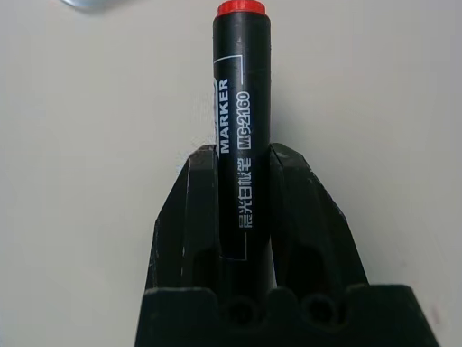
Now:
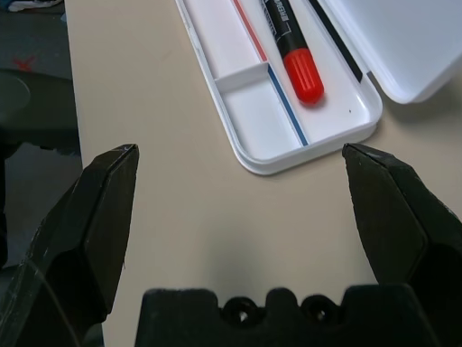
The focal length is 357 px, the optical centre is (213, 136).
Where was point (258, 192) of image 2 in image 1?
[82, 25]
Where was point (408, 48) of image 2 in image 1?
out of view
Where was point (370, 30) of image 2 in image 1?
out of view
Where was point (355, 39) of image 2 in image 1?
out of view
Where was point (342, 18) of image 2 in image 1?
out of view
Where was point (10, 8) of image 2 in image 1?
out of view
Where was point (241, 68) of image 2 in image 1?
out of view
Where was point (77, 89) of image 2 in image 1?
out of view
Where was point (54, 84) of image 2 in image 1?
out of view
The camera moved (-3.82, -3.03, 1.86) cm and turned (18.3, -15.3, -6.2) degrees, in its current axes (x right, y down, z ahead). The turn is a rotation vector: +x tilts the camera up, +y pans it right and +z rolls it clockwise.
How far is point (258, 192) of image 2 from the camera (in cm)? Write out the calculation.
In image 1: (82, 25)
Lens distortion: small
Without the rotation = (82, 25) rotated by (-18.3, 15.3, 6.2) degrees = (192, 138)
Disparity in x = 192 − 258 = -66 px
Pixels from centre = 192 − 213 = -21 px
Depth = (focal length × move right − pixels from centre × move ahead) ÷ disparity = (357 × (-3.82) − (-21) × 1.86) ÷ (-66) = (-1363.74 − (-39.06)) ÷ (-66) = -1324.68 ÷ (-66) = 20.1 cm
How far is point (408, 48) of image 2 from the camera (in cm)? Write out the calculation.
In image 1: out of view, so can't triangulate
Depth ≈ 18.5 cm
